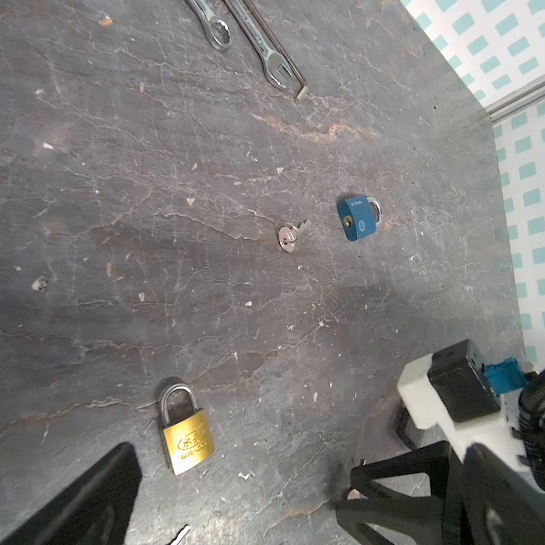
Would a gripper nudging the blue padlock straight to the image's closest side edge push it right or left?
Right
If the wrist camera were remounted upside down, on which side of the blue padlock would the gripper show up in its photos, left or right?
Right
